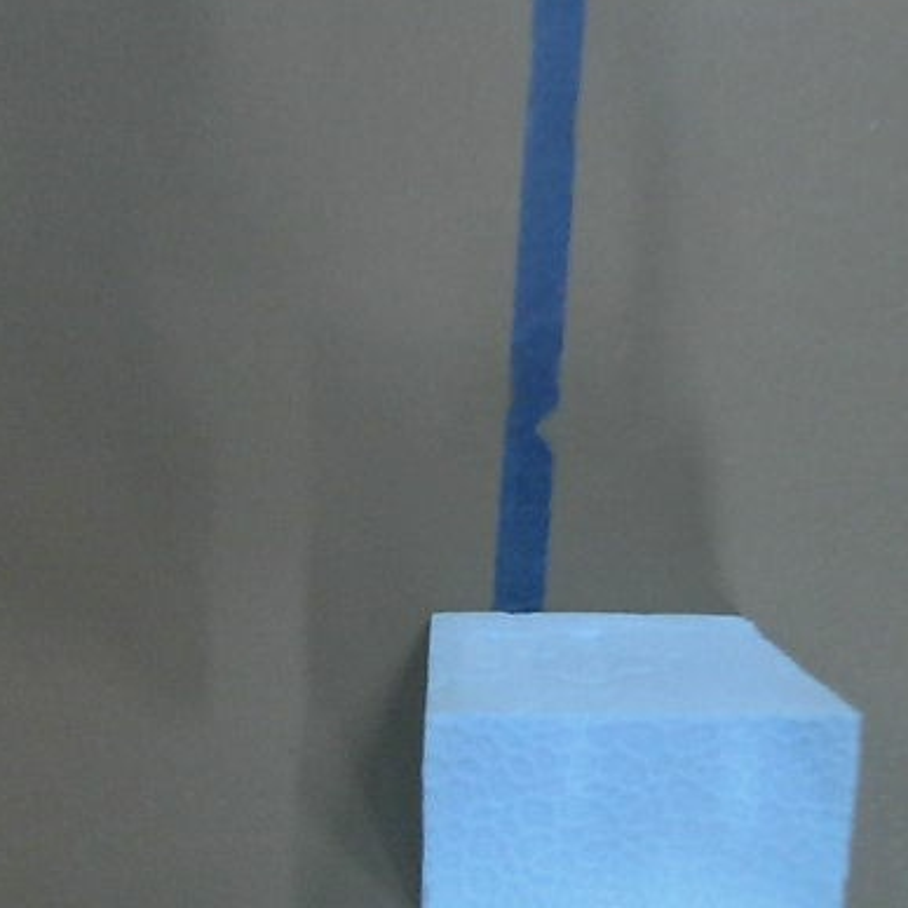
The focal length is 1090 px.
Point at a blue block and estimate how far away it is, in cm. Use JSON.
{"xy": [627, 761], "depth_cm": 15.0}
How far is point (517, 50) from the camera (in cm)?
20.9
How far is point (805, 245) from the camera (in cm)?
21.3
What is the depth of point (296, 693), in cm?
20.8
